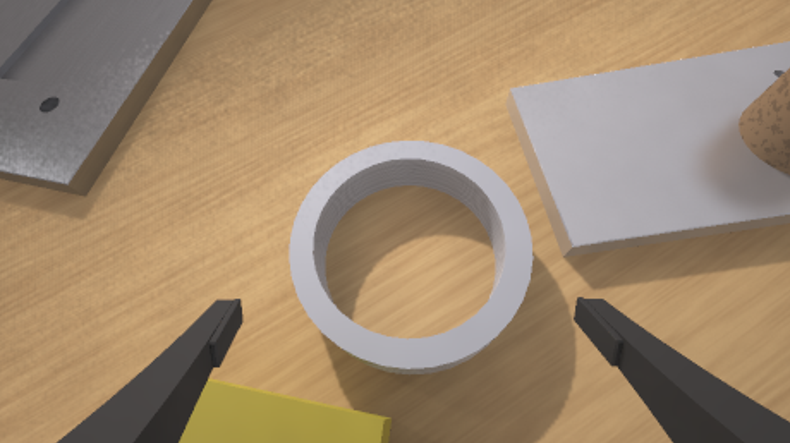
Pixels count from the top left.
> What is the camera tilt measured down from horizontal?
65°
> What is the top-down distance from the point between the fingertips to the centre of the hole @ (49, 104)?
9.7 in
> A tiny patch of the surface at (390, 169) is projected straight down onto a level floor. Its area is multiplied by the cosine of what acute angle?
89°
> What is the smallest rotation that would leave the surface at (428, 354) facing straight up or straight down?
0°
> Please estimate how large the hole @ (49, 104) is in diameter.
0.5 in
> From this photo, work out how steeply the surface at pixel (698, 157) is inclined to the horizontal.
0°
